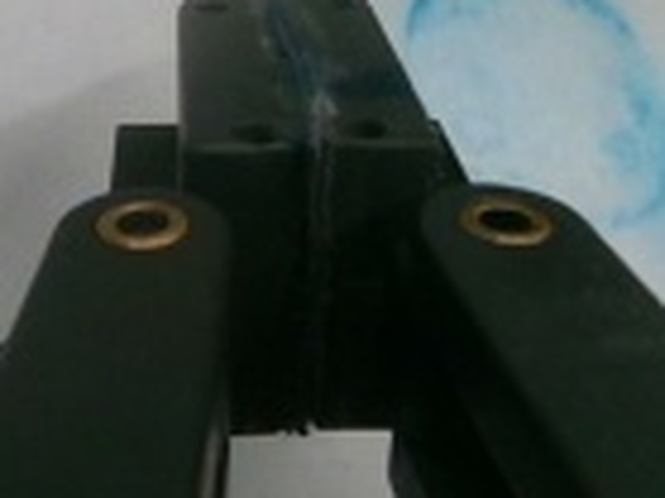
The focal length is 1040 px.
The spot at pixel (169, 69) is how far from the spot at pixel (126, 409)? (in cm) Answer in a sentence. That's roughly 7.8 cm.
Calculate the distance from the spot at pixel (222, 102) to the spot at pixel (543, 174). (in cm) Tell me briefly. Estimated: 7.1 cm.
Estimate how far from the lens the spot at pixel (169, 69) is. (in cm) Tell me briefly. 13.1 cm from the camera.
Tell me the distance from the viewpoint to the spot at pixel (222, 102). (in cm) Tell me briefly. Estimated at 8.8 cm.
What's the depth of the spot at pixel (490, 447) in this frame? (in cm) Tell me briefly. Maybe 6.8 cm.
How far does the spot at pixel (629, 328) sit from the spot at pixel (490, 447)? (in cm) Tell me briefly. roughly 1.2 cm
Tell me how much more distant the spot at pixel (543, 174) is than the spot at pixel (126, 409). (in cm) Tell me briefly. Around 8.8 cm deeper.
How far is the spot at pixel (217, 208) from me, looking through this camera? (in cm) Tell me briefly. Depth: 8.4 cm.
